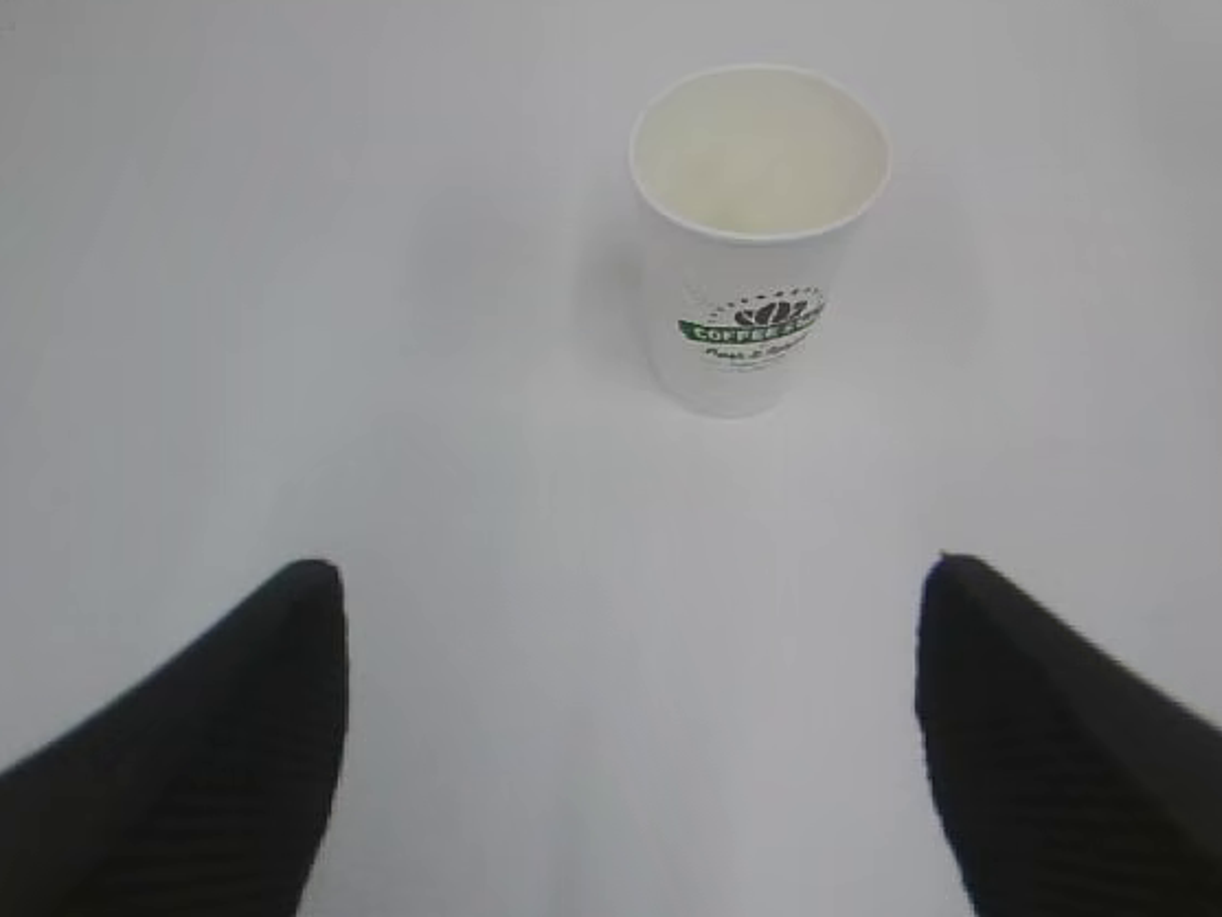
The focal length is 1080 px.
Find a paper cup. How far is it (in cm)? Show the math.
Location: (755, 159)
Edges: (656, 371), (800, 70)
Size in the image = √((800 - 656)² + (371 - 70)²) = 334 px
True size ≈ 12.5 cm
Depth = focal length × true size / size in the image = 1080 × 12.5 / 334 = 40.4 cm
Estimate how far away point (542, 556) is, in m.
0.39
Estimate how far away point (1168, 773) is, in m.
0.07
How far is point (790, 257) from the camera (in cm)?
33.9
